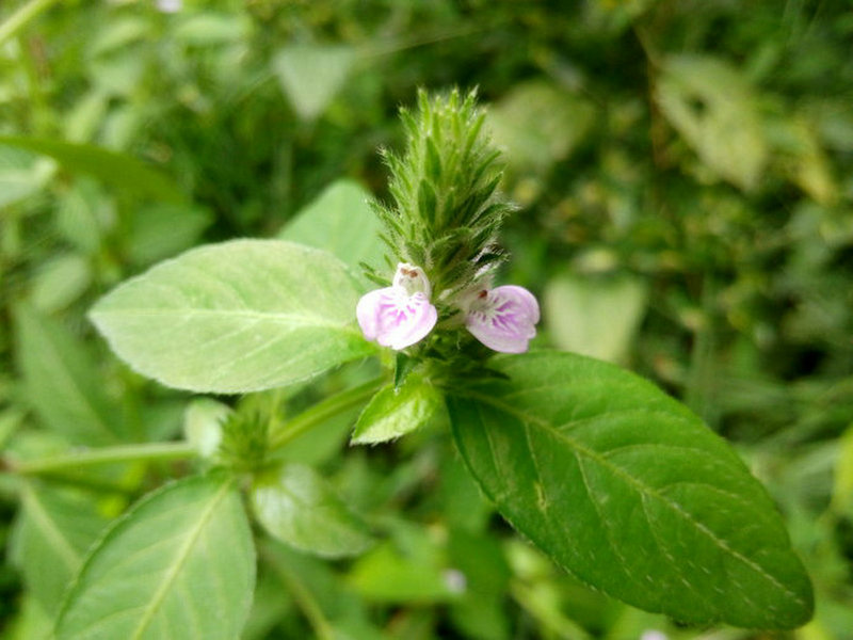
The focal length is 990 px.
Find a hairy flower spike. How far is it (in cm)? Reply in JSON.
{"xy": [445, 193], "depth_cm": 11.5}
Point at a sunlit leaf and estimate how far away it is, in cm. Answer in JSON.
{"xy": [236, 317], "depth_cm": 13.7}
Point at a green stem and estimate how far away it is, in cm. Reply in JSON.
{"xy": [101, 458], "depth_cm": 16.7}
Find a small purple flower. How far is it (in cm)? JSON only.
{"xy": [399, 309], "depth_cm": 11.8}
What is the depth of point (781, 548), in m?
0.12
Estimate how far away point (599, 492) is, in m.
0.12
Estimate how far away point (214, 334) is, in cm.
13.6
